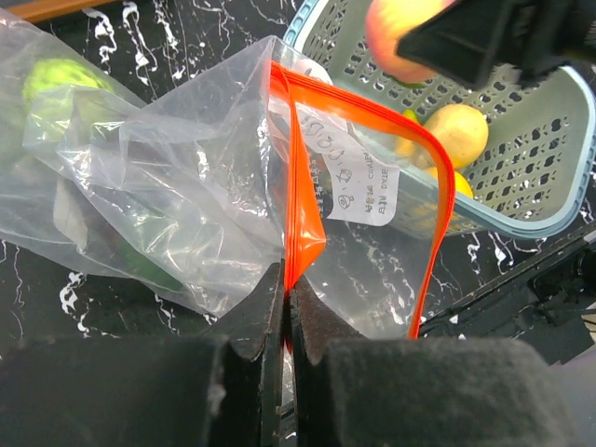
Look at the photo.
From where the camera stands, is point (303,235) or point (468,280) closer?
point (303,235)
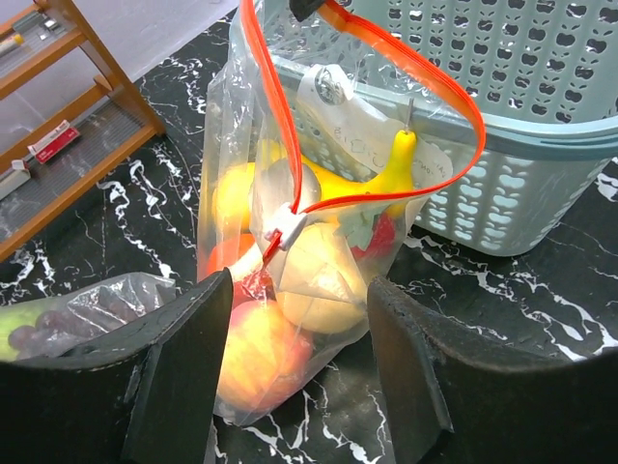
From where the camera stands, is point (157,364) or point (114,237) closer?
point (157,364)
